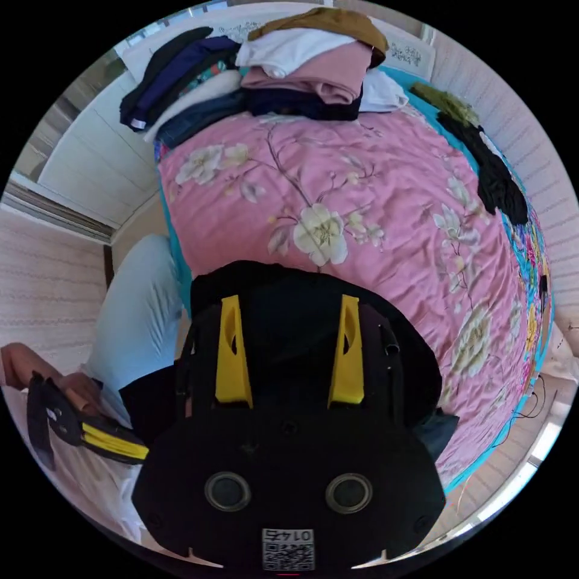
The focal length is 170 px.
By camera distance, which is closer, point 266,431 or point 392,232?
point 266,431

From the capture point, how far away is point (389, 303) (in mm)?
235

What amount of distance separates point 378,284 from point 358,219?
0.108 meters

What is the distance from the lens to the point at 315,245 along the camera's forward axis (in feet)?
0.802

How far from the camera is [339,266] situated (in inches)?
9.66

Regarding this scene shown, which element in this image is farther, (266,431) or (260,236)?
(260,236)

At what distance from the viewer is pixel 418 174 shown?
0.241 m

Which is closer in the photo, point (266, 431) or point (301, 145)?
point (266, 431)

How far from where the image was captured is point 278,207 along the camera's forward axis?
9.67 inches

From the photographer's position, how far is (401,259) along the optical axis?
244 millimetres

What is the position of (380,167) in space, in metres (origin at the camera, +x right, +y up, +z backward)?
(0.170, 0.243, -0.239)

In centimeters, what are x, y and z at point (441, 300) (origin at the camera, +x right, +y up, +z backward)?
(28.1, -0.8, -24.2)

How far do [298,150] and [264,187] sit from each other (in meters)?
0.105

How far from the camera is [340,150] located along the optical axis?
24.2 centimetres

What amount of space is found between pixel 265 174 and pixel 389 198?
222mm

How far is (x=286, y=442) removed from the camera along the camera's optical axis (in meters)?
0.040

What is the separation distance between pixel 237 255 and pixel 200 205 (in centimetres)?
13.3

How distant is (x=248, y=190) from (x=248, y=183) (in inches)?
0.55

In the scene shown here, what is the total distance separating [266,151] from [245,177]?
71 millimetres

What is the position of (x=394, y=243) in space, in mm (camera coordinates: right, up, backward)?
(173, 87, -243)

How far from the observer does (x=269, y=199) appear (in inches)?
9.70
